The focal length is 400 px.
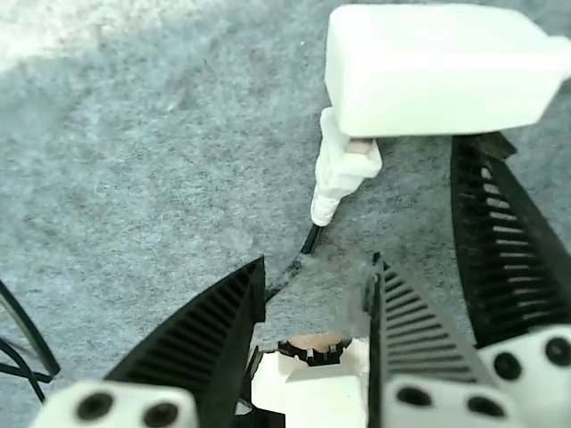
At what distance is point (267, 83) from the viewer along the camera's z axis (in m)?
0.112

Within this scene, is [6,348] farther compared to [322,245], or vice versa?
[6,348]

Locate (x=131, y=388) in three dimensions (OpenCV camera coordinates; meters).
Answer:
(-0.028, 0.032, 0.075)

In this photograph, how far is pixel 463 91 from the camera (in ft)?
0.286

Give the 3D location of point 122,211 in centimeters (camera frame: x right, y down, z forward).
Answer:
(-6.0, -0.1, 14.8)

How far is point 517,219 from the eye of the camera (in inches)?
3.83

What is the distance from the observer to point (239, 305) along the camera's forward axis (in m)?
0.110

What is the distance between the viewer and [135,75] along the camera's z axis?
0.109 metres

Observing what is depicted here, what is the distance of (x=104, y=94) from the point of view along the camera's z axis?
4.43 inches

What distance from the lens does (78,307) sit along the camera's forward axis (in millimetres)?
198

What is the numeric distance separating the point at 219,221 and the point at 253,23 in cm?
7.7

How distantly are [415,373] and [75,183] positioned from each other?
0.394ft

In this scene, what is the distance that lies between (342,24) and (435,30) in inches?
0.81

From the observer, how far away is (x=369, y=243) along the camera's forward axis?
17.1 cm

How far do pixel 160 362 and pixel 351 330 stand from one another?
0.538ft

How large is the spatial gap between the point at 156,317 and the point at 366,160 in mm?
150

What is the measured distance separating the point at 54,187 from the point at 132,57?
0.060 m

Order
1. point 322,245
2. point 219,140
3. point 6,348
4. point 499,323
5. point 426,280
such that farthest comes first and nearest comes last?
point 6,348, point 426,280, point 322,245, point 219,140, point 499,323

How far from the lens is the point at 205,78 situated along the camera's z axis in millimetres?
110

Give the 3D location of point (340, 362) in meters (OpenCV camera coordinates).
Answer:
(0.031, 0.084, 0.232)

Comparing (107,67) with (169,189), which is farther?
(169,189)

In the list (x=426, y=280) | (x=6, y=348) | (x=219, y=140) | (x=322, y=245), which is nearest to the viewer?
(x=219, y=140)

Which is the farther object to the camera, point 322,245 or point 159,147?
point 322,245
